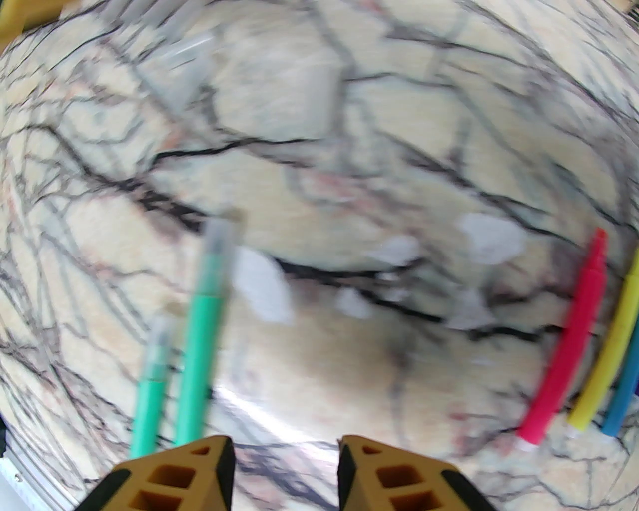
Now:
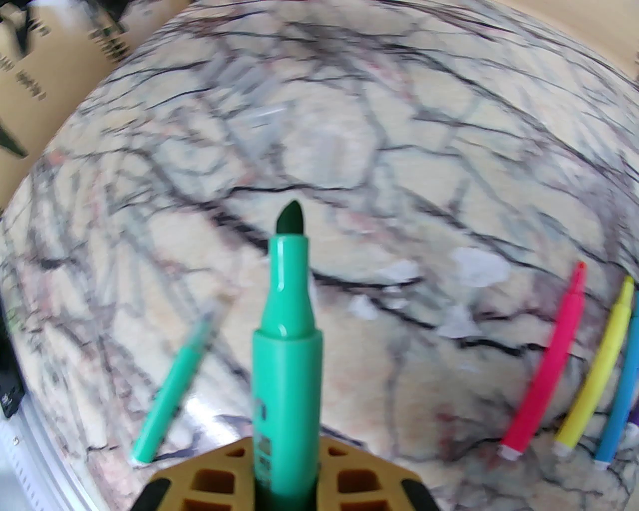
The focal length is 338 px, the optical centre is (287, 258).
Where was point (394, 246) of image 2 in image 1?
[384, 217]
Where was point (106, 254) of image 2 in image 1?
[33, 263]
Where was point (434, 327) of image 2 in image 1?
[442, 319]
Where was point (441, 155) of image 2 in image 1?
[430, 86]
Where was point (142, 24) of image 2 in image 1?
out of view
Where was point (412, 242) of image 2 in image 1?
[406, 210]
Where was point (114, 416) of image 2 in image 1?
[96, 449]
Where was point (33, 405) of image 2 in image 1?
[16, 440]
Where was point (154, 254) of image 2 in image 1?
[79, 258]
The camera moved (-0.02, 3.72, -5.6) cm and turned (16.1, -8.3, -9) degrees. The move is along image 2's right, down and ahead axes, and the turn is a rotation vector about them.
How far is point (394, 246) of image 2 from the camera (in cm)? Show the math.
Same point in image 1: (384, 217)
Lens distortion: small
Corrected for the turn = (384, 217) rotated by (-16.1, 8.3, 9) degrees = (439, 334)
Shift in y = 334 − 246 = 88 px
Pixels from centre = 334 − 258 = 76 px
Depth = (focal length × move down − pixels from centre × move ahead) ÷ shift = (338 × 3.72 − 76 × (-5.6)) ÷ 88 = (1257.36 − (-425.6)) ÷ 88 = 1682.96 ÷ 88 = 19.1 cm
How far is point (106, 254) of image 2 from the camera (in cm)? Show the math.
Same point in image 1: (33, 263)
Lens distortion: too large to triangulate
Depth ≈ 26.7 cm
